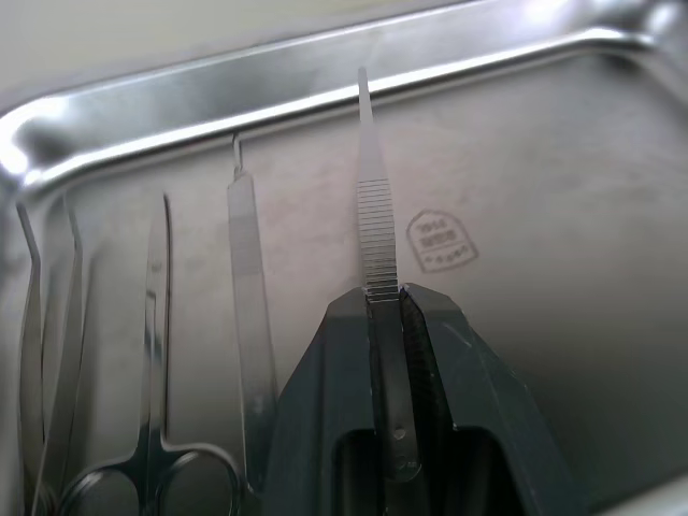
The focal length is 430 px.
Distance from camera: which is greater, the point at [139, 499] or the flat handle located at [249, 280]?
The flat handle located at [249, 280]
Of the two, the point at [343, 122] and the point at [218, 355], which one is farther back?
The point at [343, 122]
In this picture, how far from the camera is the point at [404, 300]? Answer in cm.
9.0 centimeters
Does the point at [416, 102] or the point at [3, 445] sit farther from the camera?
The point at [416, 102]
